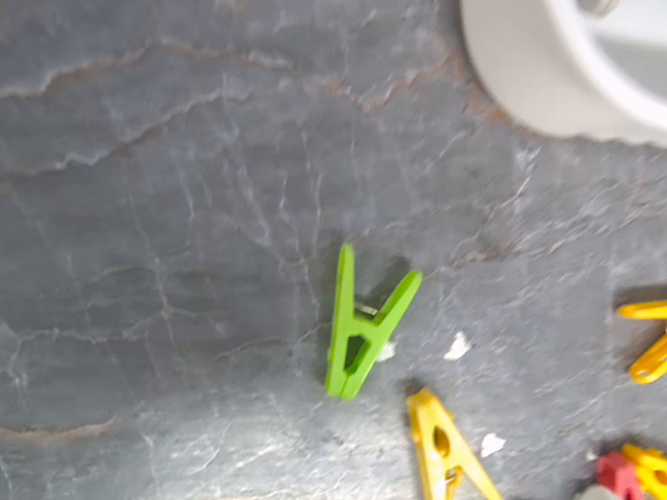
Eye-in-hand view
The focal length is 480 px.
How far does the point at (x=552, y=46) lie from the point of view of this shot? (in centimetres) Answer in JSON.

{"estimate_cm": 11.7}

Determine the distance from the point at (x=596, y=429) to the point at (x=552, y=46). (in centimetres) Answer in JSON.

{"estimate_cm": 15.0}

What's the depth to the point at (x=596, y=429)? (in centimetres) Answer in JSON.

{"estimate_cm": 18.8}

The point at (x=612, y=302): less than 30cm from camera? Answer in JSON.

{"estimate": true}

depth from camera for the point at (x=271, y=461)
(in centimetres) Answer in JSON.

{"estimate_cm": 16.4}

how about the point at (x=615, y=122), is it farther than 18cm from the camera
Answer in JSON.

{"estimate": false}

